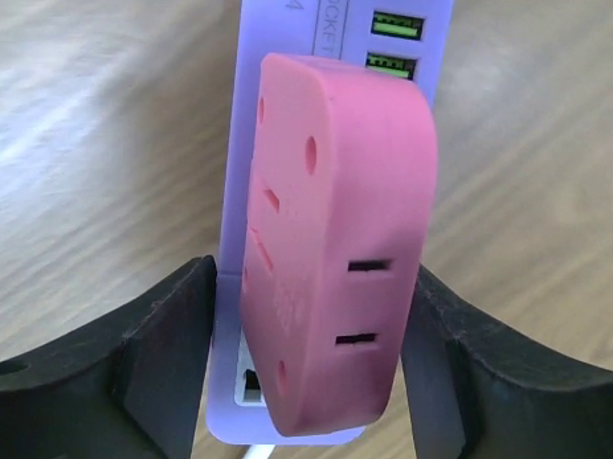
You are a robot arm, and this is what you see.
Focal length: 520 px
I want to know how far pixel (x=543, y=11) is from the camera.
About 15.7 centimetres from the camera.

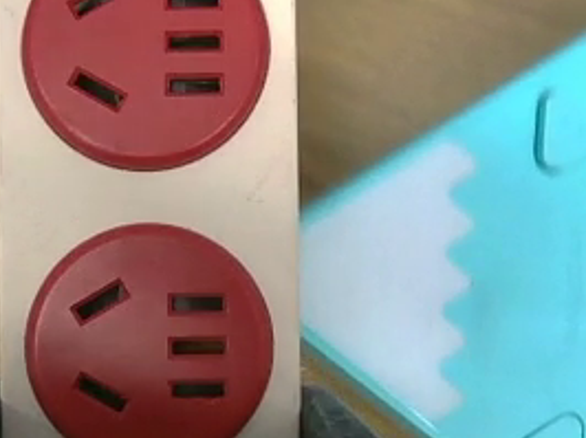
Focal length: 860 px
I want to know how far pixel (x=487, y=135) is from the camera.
About 18.6 centimetres from the camera.

